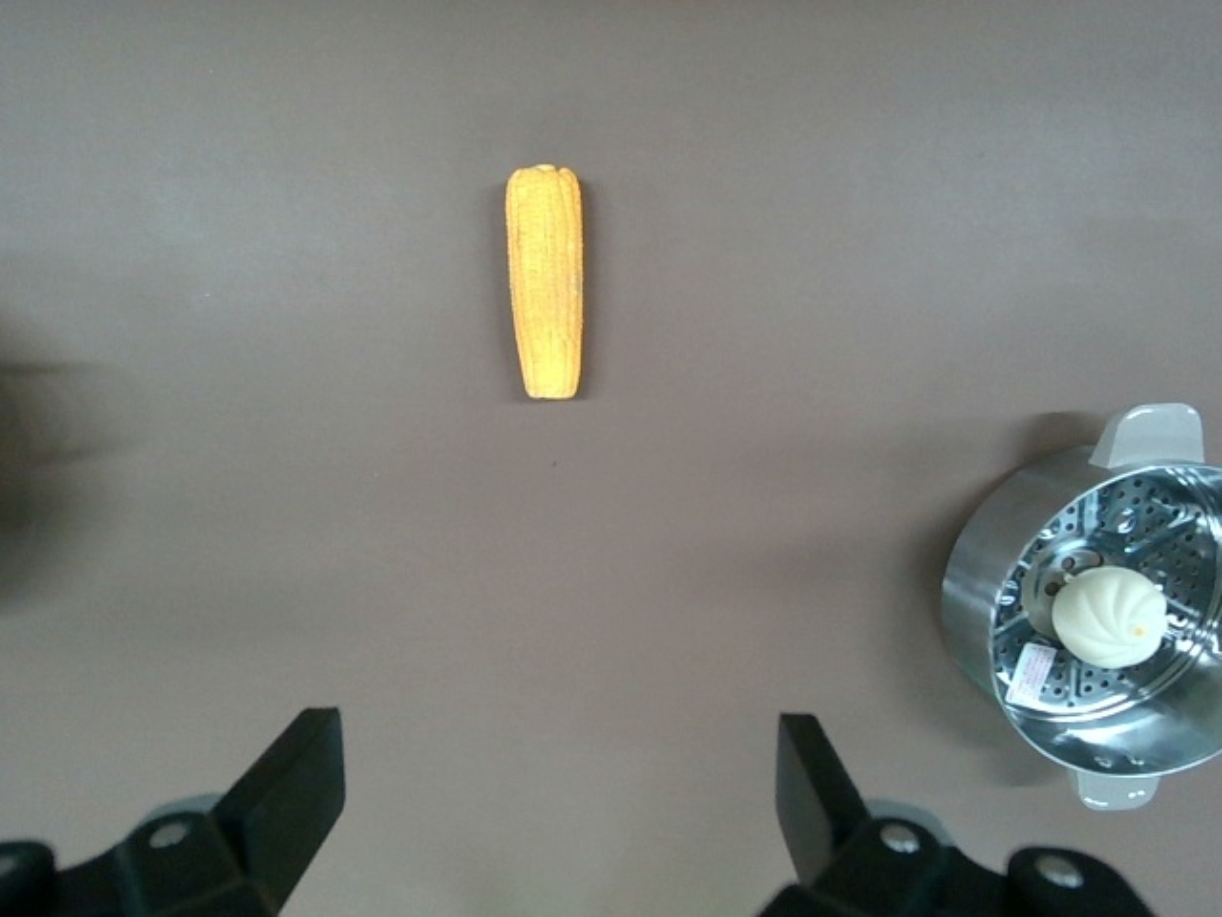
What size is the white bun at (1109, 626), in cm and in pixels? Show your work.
Real size ~ 7.8 cm
Edges: (1109, 566), (1109, 669)
Size in the image = 669 - 566 = 103 px
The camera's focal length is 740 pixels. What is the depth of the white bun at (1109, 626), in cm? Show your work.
Depth = focal length * real size / size in the image = 740 * 7.8 / 103 = 56.0 cm
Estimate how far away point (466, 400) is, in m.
0.544
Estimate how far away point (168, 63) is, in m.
0.491
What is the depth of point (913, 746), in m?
0.617
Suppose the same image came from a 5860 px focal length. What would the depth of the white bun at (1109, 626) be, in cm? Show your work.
Depth = focal length * real size / size in the image = 5860 * 7.8 / 103 = 443.8 cm
